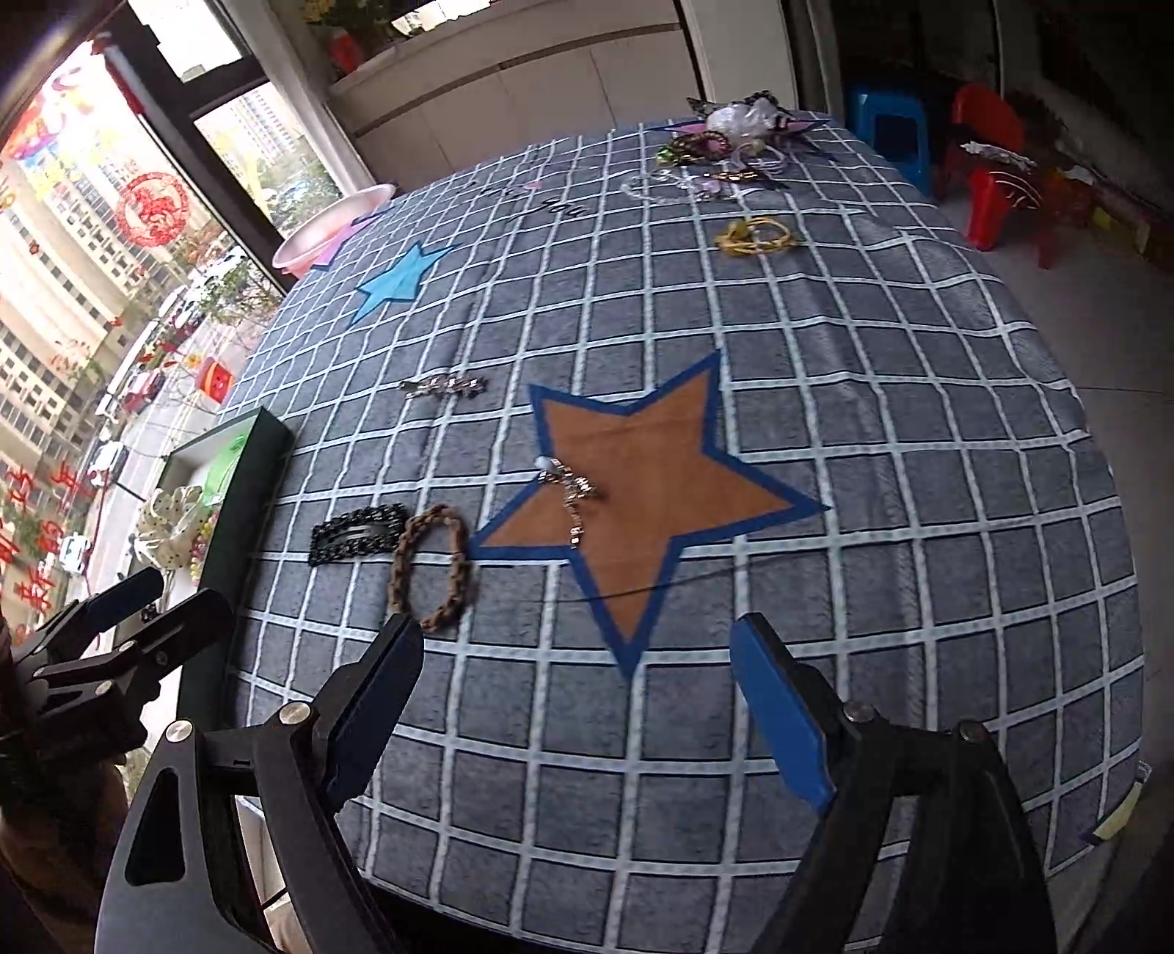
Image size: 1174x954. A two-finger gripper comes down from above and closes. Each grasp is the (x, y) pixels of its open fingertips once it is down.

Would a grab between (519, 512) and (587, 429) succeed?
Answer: Yes

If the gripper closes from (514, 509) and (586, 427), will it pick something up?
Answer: Yes

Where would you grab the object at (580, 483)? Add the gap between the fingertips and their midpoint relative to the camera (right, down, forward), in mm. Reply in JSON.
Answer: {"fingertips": [[501, 476], [642, 470]], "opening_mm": 71, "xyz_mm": [-3, -14, 215]}

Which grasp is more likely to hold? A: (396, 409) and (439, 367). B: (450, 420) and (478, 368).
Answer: A

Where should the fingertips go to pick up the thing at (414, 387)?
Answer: [[407, 408], [426, 373]]

